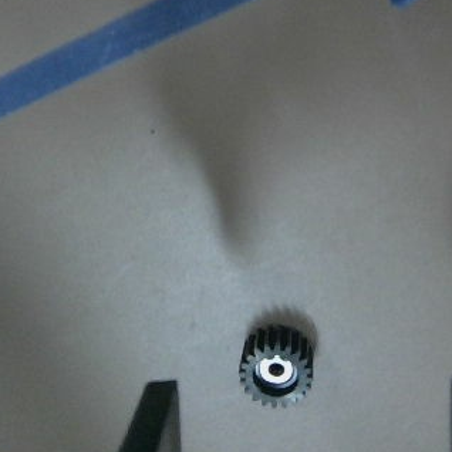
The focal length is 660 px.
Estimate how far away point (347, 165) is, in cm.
18.2
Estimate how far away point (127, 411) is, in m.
0.211
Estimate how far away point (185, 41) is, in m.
0.175
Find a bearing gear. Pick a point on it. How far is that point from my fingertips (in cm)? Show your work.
Where the fingertips would meet: pixel (313, 410), depth ≈ 16.0 cm
Bearing gear: pixel (276, 364), depth ≈ 19.5 cm
Ahead = object depth − fingertip depth = 19.5 − 16.0 = 3.5 cm
Right of the fingertips ≈ -0.8 cm
Down from the fingertips ≈ -0.1 cm
Total distance = √(ahead² + right² + down²) = √(3.5² + (-0.8)² + (-0.1)²) = 3.6 cm
